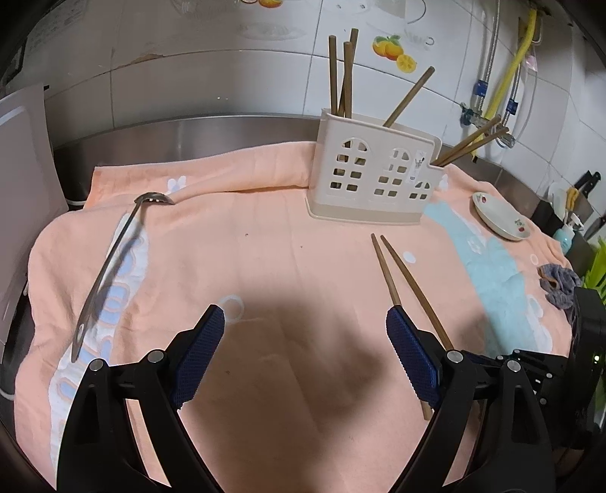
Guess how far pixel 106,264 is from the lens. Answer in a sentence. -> The estimated depth of pixel 106,264 from the camera is 18.1 cm.
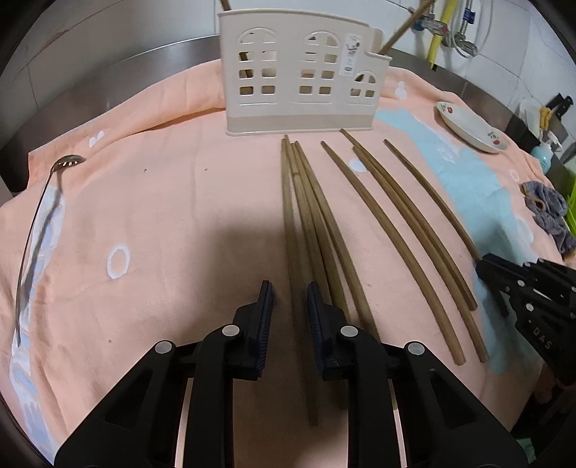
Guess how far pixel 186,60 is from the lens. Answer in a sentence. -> The estimated depth of pixel 186,60 from the camera is 20.5 cm.
